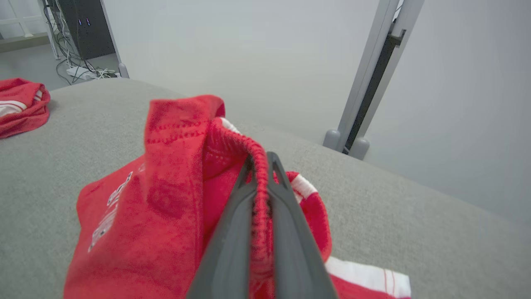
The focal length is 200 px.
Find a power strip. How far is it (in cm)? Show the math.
Location: (78, 72)
Endpoints: (67, 69), (93, 76)
Span in pixels = sqrt((93 - 67)**2 + (76 - 69)**2) = 27 px
Real span ~ 20.3 cm
Depth = focal length * real span / span in pixels = 200 * 20.3 / 27 = 150.4 cm
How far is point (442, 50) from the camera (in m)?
0.38
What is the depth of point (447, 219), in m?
0.21
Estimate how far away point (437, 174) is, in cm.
48.6
